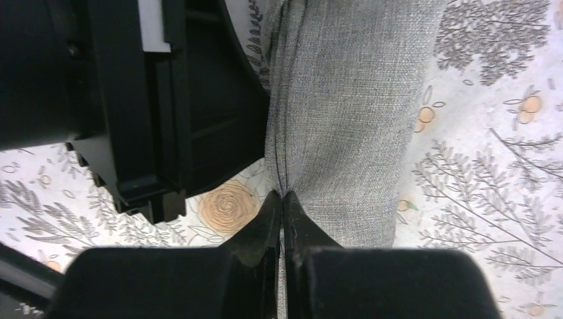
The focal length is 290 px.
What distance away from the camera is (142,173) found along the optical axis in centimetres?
7.8

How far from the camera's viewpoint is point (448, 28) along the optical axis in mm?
156

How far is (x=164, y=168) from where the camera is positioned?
88mm

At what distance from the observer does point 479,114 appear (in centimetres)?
16.8

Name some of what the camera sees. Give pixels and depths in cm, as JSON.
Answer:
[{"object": "napkin", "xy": [346, 100], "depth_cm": 14.3}]

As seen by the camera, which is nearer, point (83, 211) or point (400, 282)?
point (400, 282)

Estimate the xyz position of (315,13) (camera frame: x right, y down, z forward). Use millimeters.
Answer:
(15, -71, 136)

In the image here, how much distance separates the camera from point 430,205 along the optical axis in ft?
0.605

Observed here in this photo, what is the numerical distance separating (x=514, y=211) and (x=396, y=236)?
77 millimetres

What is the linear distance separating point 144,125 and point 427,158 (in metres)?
0.161

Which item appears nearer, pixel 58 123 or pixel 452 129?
pixel 58 123

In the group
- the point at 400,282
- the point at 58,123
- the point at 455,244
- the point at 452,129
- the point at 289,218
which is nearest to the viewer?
the point at 400,282

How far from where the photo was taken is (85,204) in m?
0.190

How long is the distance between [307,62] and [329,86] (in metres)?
0.016

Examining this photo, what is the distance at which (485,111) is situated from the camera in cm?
16.7

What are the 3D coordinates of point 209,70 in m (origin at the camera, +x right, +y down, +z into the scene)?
(-0.029, -0.035, 0.109)

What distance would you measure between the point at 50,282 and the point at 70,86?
0.696ft

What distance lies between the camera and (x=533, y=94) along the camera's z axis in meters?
0.164
